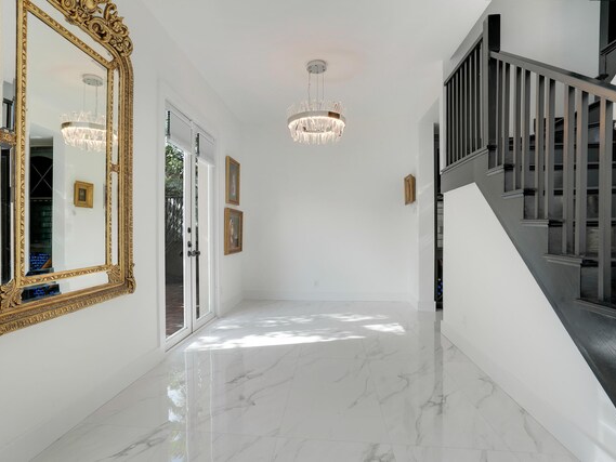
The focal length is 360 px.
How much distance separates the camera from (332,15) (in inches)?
124

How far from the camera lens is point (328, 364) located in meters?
3.31

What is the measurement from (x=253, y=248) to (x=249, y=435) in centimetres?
435

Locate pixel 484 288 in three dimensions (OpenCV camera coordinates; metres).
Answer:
(1.52, 0.49, 3.15)

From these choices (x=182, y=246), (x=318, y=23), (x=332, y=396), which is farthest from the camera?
(x=182, y=246)

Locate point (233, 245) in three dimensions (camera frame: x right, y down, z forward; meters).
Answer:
(-1.18, 0.22, 5.59)

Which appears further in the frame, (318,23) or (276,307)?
(276,307)

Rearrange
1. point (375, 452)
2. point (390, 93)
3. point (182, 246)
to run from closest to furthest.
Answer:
1. point (375, 452)
2. point (182, 246)
3. point (390, 93)

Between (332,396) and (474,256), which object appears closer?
(332,396)

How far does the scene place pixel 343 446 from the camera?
2.04 m

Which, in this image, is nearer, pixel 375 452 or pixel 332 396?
pixel 375 452

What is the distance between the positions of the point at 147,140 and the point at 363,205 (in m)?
3.94

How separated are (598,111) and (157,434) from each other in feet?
12.8

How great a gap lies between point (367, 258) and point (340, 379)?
3.42m

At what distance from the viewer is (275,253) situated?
6.32 m

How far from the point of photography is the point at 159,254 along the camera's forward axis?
3252 mm

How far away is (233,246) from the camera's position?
559cm

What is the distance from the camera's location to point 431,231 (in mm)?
5513

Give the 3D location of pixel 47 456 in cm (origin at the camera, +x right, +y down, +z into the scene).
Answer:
(-142, 123, 189)

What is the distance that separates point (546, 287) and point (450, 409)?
1.09 meters

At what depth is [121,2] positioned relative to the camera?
2.68 metres

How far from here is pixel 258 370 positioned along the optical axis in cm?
313

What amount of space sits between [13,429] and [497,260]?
330 centimetres
